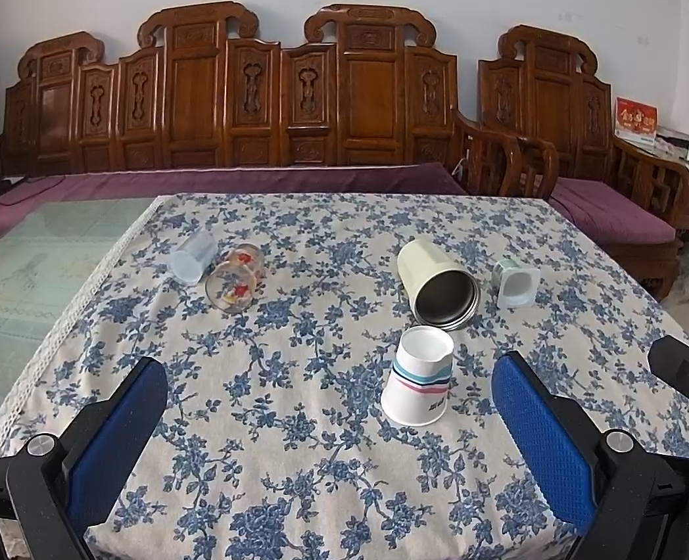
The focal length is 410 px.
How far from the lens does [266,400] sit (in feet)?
1.370

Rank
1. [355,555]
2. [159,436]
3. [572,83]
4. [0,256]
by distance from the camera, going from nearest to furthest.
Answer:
[355,555], [159,436], [0,256], [572,83]

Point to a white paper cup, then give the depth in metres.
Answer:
(417,378), 0.366 metres

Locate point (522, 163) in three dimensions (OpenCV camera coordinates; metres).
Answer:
(0.568, -0.355, 1.150)

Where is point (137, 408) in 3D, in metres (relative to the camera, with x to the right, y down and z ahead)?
(-0.055, 0.036, 0.094)

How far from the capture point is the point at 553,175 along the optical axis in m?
1.023

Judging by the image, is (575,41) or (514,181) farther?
(575,41)

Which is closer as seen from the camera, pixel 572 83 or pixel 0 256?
pixel 0 256

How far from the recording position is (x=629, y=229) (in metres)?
1.092

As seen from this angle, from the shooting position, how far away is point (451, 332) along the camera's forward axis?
1.710ft

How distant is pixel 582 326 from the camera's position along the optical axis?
0.530 meters

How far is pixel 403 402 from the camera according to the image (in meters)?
0.384

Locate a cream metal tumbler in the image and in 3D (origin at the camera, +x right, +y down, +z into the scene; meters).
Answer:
[437, 284], at (0.125, 0.008, 0.533)

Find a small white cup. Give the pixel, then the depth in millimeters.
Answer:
[517, 282], 559 millimeters

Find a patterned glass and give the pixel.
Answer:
(235, 281)

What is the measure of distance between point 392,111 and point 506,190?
0.648m

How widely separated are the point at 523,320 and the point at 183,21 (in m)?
1.606

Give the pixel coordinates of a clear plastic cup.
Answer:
[194,256]

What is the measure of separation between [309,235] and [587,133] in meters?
1.512

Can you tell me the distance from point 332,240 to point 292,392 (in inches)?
14.26

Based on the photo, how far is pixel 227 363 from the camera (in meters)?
0.459

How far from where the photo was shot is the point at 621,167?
1.455 meters
